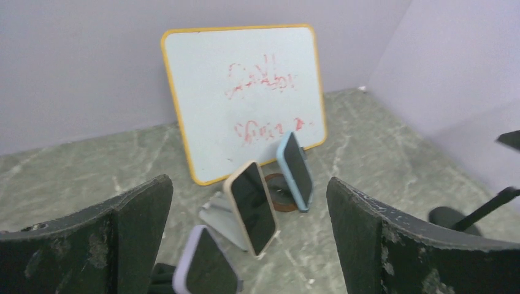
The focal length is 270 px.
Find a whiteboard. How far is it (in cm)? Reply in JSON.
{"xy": [243, 70], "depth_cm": 51.7}
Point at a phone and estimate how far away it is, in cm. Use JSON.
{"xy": [291, 160], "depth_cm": 46.7}
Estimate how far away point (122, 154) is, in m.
0.541
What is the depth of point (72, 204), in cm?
44.5
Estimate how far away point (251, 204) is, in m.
0.405
